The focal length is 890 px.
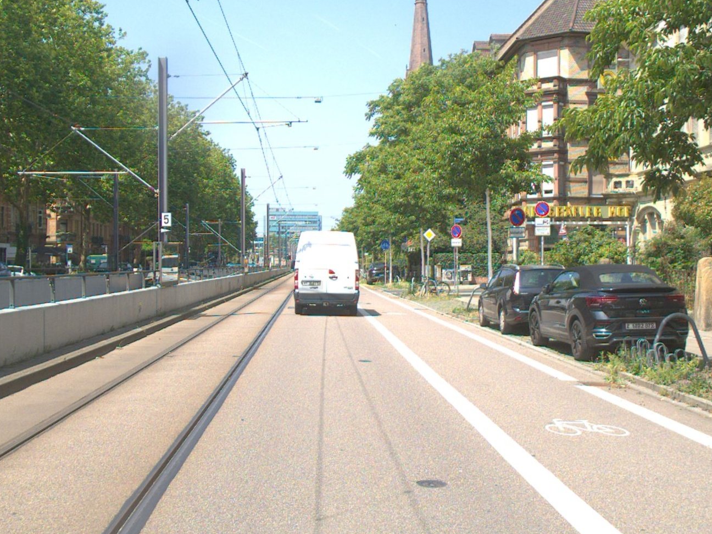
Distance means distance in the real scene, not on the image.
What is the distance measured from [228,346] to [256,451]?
9.45 meters

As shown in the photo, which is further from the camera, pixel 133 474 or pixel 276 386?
pixel 276 386

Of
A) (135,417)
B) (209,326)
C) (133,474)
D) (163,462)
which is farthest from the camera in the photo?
(209,326)

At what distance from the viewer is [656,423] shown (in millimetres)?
9088

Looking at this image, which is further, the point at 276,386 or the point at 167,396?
the point at 276,386

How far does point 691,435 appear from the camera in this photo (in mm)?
8440

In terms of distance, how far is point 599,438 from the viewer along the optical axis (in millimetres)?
8226

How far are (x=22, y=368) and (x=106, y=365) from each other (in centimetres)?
191

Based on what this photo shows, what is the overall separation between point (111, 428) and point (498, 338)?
1247 centimetres

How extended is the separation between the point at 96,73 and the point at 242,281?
66.6ft

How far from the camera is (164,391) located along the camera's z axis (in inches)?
420

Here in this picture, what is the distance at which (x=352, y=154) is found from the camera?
6775cm

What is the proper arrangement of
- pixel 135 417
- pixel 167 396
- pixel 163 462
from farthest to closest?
1. pixel 167 396
2. pixel 135 417
3. pixel 163 462

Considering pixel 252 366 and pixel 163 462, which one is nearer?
pixel 163 462

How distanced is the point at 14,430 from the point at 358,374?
5.62 meters

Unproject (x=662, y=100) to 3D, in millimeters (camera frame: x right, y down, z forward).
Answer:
(3578, -1853, 10459)

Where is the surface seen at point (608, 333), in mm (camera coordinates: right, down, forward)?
(4039, 1004, 14295)

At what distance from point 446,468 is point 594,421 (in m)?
2.83

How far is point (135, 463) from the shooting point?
684cm

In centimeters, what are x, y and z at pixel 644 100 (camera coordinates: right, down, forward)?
(363, -200, 1130)

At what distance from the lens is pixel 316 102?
50.7 m

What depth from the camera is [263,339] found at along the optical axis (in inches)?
719

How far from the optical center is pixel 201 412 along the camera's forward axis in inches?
360
